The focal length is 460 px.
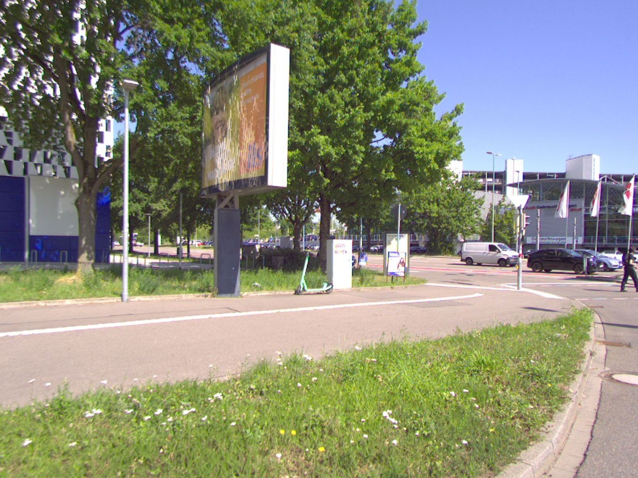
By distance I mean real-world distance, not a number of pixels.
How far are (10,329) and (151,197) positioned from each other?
51.0 metres

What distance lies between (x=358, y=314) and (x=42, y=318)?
18.8 ft

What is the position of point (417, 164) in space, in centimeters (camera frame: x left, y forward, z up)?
(-450, 2108, 329)

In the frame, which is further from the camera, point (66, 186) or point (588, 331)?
point (66, 186)

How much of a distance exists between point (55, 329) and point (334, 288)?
8121 millimetres

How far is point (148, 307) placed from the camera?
9.18 meters

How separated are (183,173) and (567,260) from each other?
24938mm

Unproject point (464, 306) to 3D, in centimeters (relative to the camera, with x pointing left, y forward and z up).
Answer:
(-347, 1095, -154)

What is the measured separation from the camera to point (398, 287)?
629 inches

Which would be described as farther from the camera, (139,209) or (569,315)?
(139,209)

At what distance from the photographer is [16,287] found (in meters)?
10.6

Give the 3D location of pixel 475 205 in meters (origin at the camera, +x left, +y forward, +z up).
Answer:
(-20.53, 60.48, 4.19)

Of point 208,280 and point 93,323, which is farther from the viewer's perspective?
point 208,280

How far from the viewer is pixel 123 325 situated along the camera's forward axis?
7361mm

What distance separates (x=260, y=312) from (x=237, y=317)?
757mm

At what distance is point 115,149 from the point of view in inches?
734

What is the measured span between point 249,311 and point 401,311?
3231mm

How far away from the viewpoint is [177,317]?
26.9 feet

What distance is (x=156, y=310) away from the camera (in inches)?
347

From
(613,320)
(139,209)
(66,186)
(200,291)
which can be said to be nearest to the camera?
(613,320)

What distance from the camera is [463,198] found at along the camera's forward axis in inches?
2425

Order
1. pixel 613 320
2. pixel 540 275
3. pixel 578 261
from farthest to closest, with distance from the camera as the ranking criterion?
pixel 578 261
pixel 540 275
pixel 613 320

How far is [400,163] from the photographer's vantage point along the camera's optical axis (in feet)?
70.1
